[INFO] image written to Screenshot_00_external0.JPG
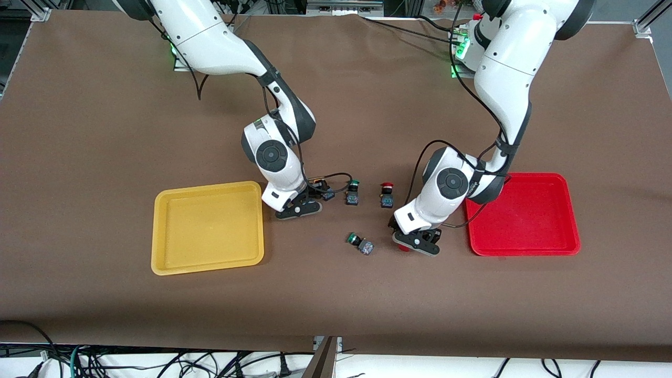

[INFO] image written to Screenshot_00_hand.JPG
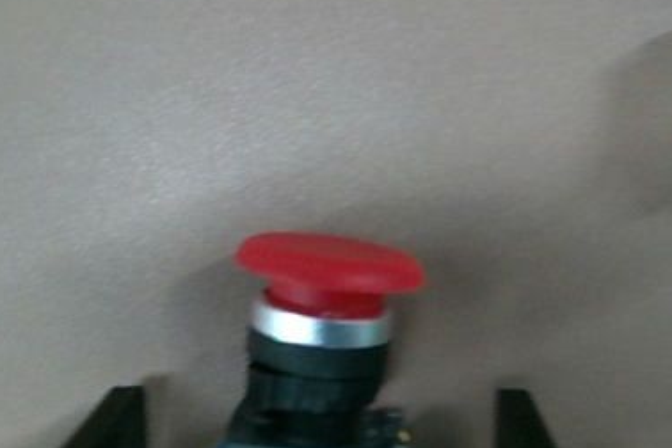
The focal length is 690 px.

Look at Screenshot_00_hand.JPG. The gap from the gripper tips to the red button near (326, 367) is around four centimetres.
